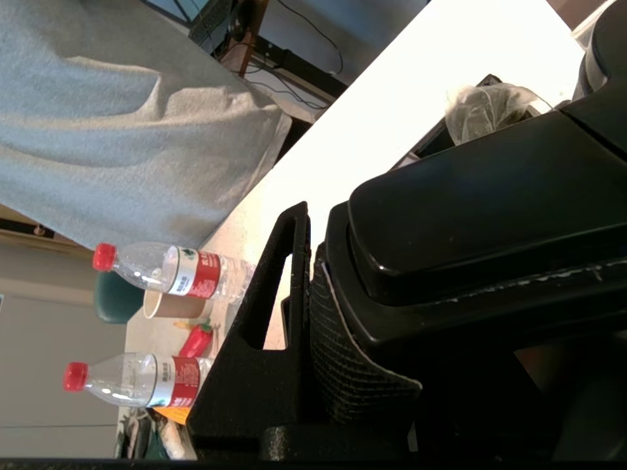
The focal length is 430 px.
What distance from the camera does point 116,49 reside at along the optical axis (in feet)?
1.923

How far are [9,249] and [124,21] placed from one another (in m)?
2.009

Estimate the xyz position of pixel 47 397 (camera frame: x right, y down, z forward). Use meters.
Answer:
(-1.093, 0.667, 1.702)

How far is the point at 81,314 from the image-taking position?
195.0cm

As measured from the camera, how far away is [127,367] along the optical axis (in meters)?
0.503

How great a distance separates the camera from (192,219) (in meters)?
0.754

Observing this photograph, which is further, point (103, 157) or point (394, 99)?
point (103, 157)

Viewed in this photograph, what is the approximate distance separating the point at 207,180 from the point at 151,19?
0.253m

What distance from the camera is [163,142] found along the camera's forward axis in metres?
0.663

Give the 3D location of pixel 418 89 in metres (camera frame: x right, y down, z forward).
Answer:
(0.106, -0.148, 0.430)

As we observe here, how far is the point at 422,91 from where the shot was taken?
42.4 cm

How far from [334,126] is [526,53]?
236mm

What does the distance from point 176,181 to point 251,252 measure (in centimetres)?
20.1

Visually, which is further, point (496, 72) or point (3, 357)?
point (3, 357)

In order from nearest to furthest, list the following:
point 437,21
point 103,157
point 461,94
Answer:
1. point 461,94
2. point 437,21
3. point 103,157

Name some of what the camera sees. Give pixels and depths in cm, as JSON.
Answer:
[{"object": "tea bag", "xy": [487, 108], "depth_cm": 23.7}]

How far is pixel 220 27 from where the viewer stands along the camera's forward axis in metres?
1.148

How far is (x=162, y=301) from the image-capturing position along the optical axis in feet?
2.125
